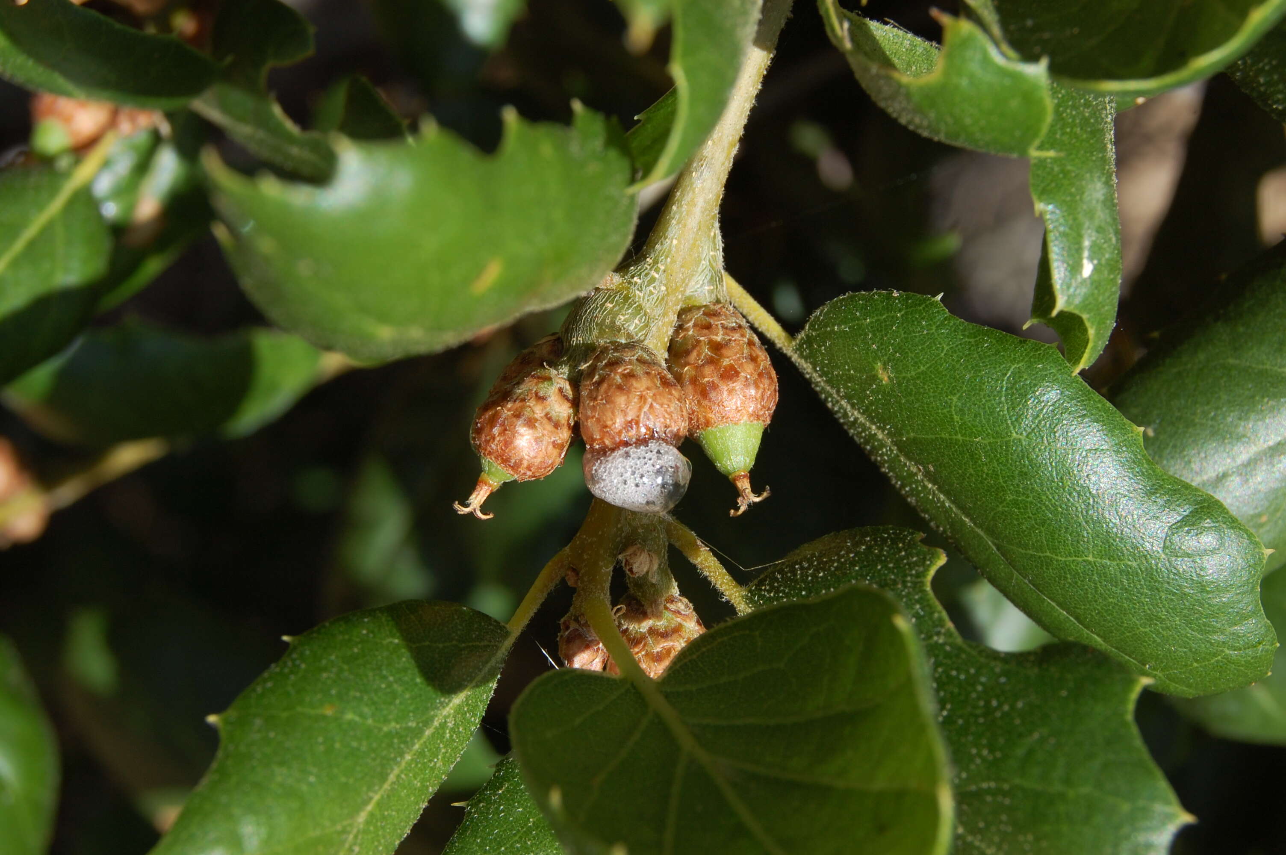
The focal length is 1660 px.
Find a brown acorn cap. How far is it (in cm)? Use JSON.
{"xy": [527, 415], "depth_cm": 11.1}
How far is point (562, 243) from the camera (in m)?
0.096
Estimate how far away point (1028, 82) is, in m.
0.097
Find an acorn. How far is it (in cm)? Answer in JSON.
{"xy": [726, 388], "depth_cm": 11.3}
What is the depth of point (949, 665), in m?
0.109
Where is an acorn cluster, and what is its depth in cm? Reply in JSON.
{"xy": [630, 413], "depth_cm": 10.9}
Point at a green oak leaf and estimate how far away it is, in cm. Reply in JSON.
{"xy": [1043, 489], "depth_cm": 11.3}
